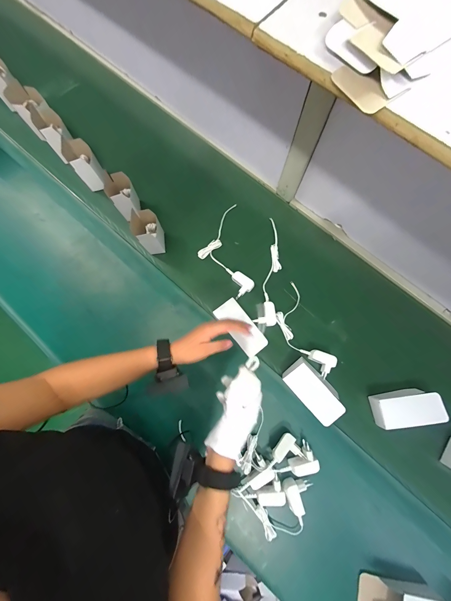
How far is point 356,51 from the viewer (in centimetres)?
24.2

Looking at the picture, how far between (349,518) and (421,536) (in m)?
0.14

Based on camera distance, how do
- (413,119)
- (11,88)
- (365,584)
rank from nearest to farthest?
1. (413,119)
2. (365,584)
3. (11,88)

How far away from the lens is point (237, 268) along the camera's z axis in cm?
67.3

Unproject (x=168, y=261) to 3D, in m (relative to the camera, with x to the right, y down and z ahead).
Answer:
(-0.158, -0.109, 0.684)

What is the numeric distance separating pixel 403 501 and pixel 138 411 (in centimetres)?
64.5

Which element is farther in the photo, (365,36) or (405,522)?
(405,522)

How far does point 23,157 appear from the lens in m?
0.78

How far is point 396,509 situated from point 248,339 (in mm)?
510

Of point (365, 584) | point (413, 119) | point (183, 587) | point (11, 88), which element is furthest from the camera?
point (11, 88)

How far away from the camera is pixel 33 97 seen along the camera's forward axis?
0.70m

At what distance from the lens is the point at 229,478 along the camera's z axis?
35.2 centimetres

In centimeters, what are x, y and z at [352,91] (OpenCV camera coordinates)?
(12.8, -21.1, 24.8)

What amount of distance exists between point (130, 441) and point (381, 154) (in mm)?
752

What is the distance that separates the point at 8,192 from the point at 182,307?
0.68m

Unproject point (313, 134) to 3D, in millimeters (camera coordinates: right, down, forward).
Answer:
(189, -358, 526)

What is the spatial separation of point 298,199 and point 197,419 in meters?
0.66

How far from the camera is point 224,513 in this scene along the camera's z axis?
338 mm

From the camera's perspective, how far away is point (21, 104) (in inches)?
27.05

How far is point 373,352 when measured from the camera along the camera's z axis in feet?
2.10

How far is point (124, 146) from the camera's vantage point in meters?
0.85

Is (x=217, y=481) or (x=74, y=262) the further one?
(x=74, y=262)
